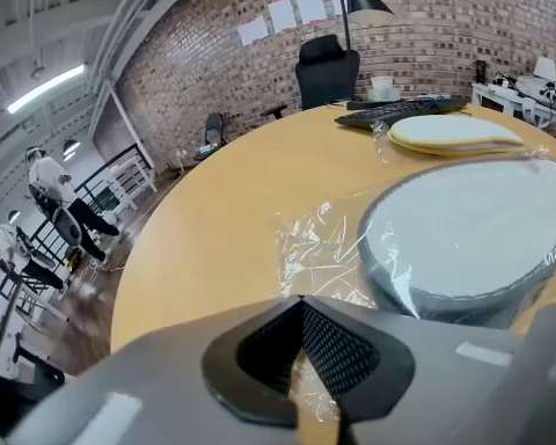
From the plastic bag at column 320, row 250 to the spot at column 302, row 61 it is 1.51 m.
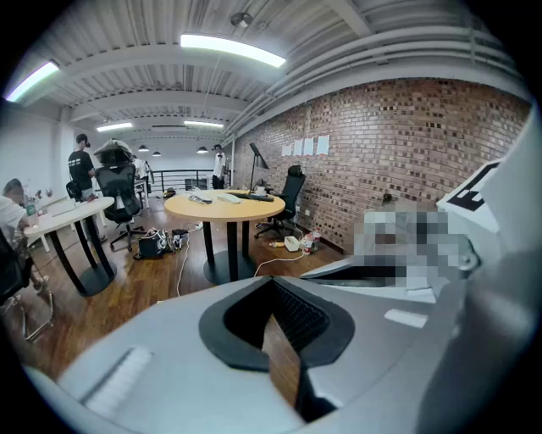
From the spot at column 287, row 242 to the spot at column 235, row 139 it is 5.16 m.
